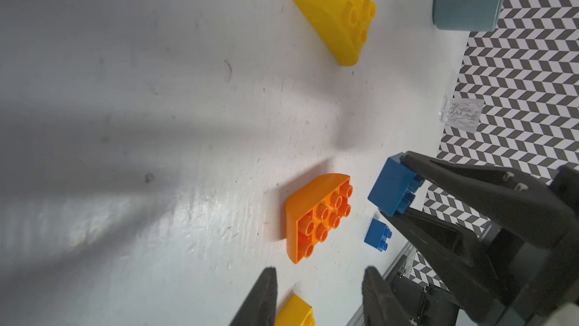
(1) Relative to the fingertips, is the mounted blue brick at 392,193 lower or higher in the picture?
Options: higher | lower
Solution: higher
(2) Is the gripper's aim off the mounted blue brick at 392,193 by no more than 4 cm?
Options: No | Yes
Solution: No
